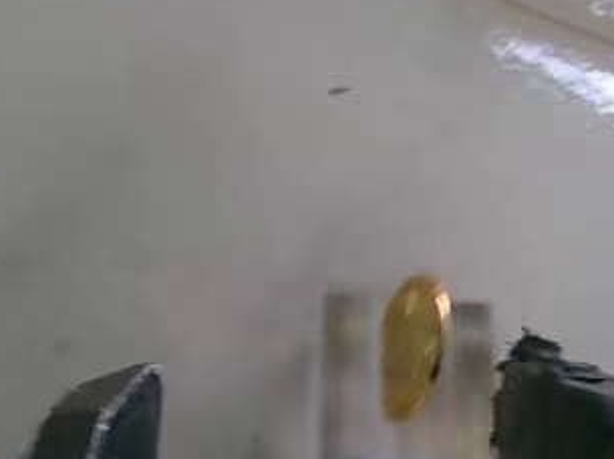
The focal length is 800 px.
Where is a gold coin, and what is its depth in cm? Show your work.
Position in the image: (417, 347)
Edge pixels: (416, 276), (416, 415)
Span in the image = 415 - 276 = 139 px
Physical span ≈ 2.1 cm
Distance = focal length · physical span / span in the image = 800 · 2.1 / 139 = 12.1 cm
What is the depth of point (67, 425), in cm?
7.8
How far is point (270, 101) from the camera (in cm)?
17.3
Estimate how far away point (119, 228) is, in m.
0.154
